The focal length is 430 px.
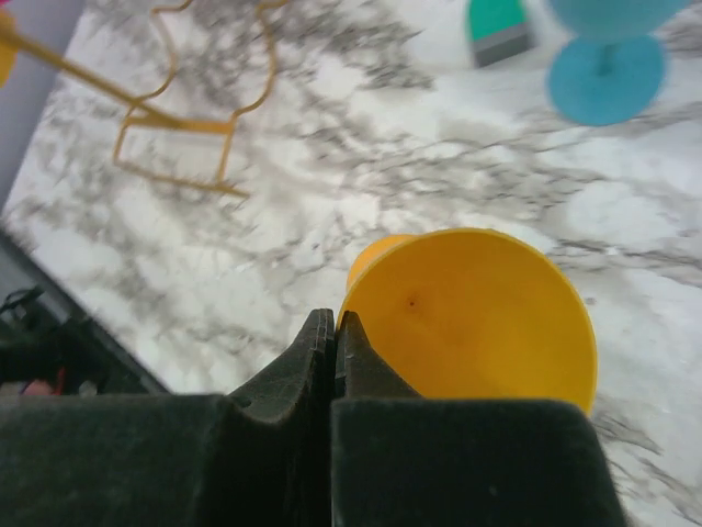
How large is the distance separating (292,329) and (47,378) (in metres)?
0.34

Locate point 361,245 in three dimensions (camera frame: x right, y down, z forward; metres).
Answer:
(0.006, -0.018, 0.375)

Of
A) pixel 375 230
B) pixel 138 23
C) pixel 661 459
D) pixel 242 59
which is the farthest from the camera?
pixel 138 23

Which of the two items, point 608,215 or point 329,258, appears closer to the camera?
point 608,215

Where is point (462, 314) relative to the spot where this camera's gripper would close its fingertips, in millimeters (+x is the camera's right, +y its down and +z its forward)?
(54, 2, 43)

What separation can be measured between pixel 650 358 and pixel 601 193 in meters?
0.12

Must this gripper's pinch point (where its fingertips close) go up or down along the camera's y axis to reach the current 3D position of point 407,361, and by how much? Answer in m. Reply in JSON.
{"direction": "down", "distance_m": 0.024}

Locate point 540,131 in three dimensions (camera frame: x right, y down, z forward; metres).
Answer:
(0.140, -0.102, 0.321)

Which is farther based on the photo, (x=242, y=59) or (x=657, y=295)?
(x=242, y=59)

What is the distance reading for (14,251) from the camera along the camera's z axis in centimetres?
61.0

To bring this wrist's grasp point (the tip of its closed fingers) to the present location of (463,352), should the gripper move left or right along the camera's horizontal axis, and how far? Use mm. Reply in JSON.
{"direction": "right", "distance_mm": 55}

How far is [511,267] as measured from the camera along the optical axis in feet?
0.53

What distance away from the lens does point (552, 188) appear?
313 mm

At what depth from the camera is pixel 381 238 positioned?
36.8cm

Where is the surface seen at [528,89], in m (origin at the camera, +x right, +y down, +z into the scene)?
(0.134, -0.136, 0.328)

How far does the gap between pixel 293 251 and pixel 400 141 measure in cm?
14.0

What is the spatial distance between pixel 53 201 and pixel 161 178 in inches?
8.28

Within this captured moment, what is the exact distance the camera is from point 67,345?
523 mm

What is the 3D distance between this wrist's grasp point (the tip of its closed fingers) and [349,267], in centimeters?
22.9

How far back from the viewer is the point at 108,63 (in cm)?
56.2

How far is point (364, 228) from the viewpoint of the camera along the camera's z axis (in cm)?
37.5

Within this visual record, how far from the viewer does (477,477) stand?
2.9 centimetres

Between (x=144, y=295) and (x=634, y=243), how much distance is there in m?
0.47

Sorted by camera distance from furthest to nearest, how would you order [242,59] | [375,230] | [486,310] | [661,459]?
[242,59] → [375,230] → [661,459] → [486,310]

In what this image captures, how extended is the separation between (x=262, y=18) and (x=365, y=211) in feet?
0.83

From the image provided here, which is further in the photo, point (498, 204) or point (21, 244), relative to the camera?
point (21, 244)

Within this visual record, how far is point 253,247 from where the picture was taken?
16.74 inches
